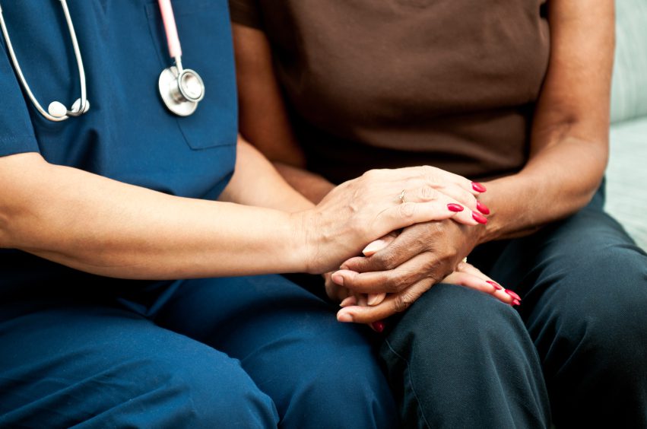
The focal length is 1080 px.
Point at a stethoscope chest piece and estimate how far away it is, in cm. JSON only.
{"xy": [181, 90], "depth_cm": 101.2}
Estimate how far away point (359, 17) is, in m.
1.106
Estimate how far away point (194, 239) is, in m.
0.925
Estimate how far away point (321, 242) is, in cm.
97.4
